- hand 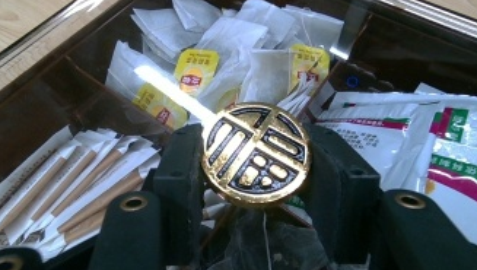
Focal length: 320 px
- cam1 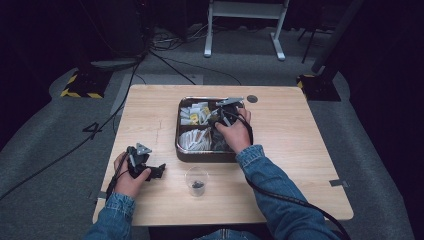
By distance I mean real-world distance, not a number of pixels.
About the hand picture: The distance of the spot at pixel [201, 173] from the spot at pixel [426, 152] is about 11 cm.
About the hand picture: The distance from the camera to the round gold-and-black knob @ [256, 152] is 9 cm.
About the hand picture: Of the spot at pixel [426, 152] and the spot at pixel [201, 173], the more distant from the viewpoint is the spot at pixel [426, 152].
